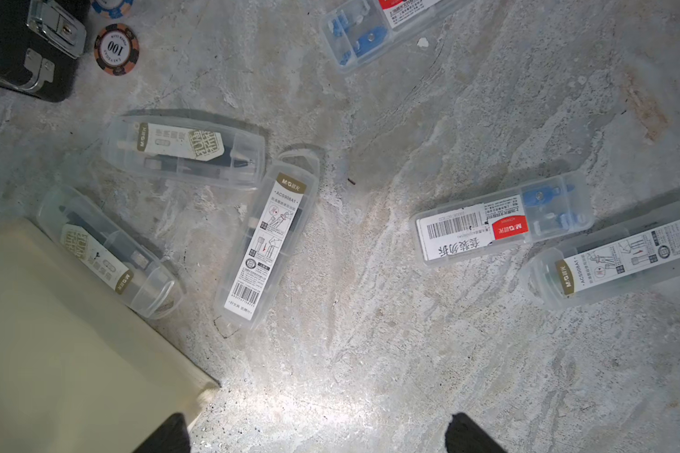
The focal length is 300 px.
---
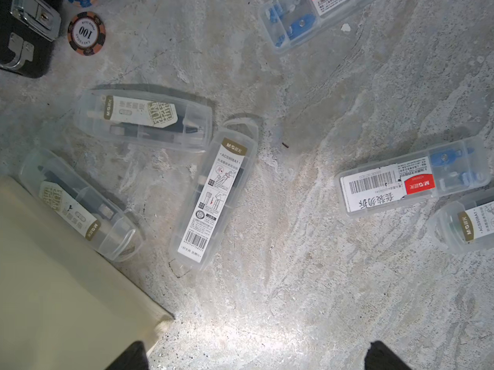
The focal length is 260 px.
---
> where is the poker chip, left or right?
Left.
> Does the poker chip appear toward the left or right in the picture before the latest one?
Left.
